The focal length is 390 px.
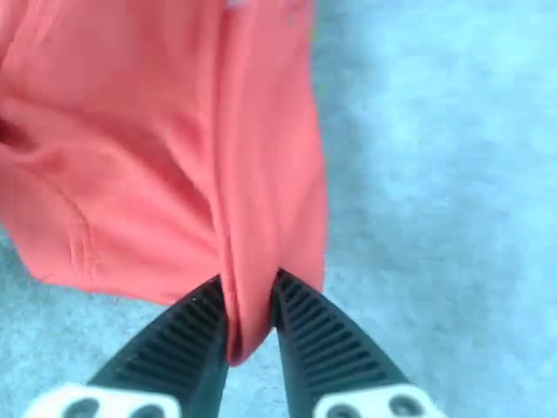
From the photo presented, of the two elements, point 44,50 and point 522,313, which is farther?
point 522,313

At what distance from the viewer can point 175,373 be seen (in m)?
0.09

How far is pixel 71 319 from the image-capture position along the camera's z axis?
22.2 cm

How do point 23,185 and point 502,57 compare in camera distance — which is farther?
point 502,57

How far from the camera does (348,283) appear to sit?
9.44 inches

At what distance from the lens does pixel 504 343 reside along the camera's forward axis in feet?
0.86

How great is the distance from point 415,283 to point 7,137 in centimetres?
23.5

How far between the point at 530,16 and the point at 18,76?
268mm

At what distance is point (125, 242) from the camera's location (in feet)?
0.63

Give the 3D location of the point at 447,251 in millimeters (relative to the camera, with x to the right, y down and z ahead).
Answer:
(98, 26, 244)

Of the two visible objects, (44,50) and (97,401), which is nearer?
(97,401)

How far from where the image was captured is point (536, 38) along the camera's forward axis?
223 millimetres

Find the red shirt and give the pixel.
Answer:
(166, 157)

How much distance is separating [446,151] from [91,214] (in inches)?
7.71

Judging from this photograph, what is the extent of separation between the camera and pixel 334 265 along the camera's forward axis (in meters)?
0.24

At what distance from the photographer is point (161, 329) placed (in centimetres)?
9.5

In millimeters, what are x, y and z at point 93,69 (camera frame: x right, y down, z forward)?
(-90, -64, 181)

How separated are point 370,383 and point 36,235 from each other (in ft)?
0.59
